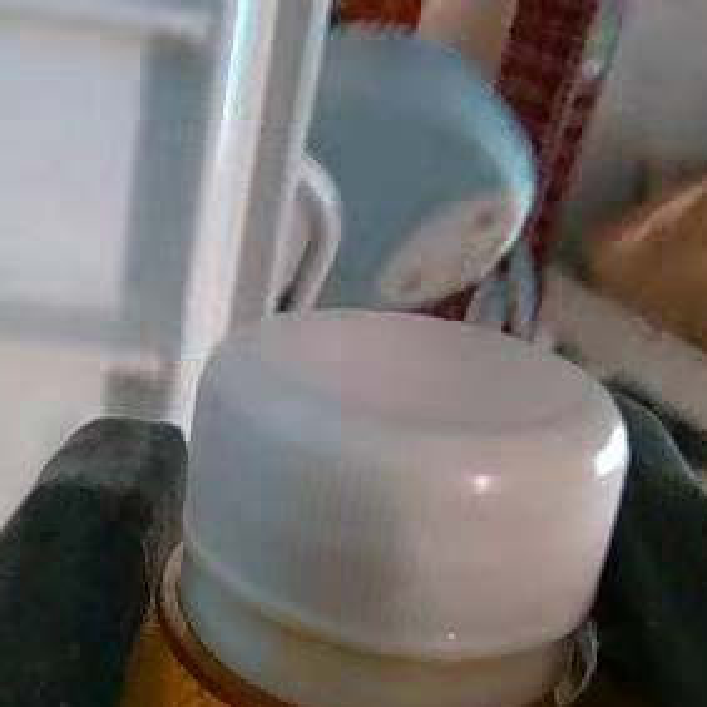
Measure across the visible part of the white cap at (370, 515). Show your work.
Real size ~ 2.7 cm
Edges: (189, 483), (603, 558)
Size in pixels = sqrt((603 - 189)**2 + (558 - 483)**2) = 421 px
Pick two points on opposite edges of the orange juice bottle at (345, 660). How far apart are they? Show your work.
Real size ~ 3.0 cm
Edges: (137, 655), (590, 666)
Size in pixels = sqrt((590 - 137)**2 + (666 - 655)**2) = 453 px
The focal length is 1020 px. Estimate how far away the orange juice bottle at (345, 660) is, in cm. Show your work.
Depth = focal length * real size / size in pixels = 1020 * 3.0 / 453 = 6.8 cm
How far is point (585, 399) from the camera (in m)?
0.07
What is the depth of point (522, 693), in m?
0.07
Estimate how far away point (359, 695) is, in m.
0.06
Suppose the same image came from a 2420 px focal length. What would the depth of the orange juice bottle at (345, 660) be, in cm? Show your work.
Depth = focal length * real size / size in pixels = 2420 * 3.0 / 453 = 16.0 cm
